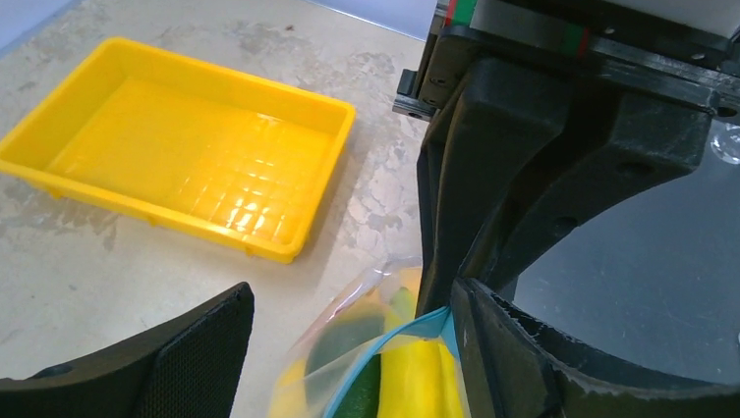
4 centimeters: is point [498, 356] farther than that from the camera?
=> yep
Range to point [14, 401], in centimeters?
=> 4.7 centimeters
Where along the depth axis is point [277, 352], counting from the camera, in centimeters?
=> 46.8 centimeters
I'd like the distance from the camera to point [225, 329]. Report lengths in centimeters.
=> 10.9 centimeters
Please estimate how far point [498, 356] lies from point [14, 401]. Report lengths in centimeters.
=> 8.7 centimeters
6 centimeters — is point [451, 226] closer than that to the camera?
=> nope
